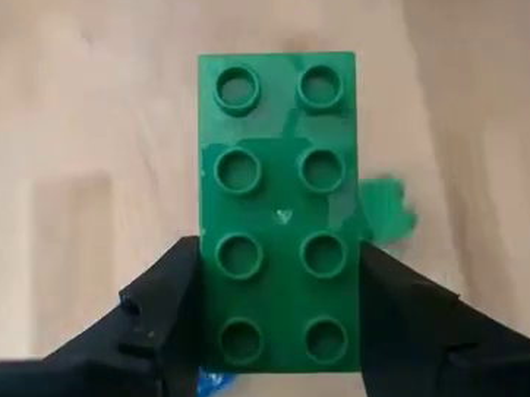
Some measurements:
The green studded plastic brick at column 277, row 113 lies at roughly 4 inches from the camera.
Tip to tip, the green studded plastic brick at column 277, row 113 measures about 3 inches.
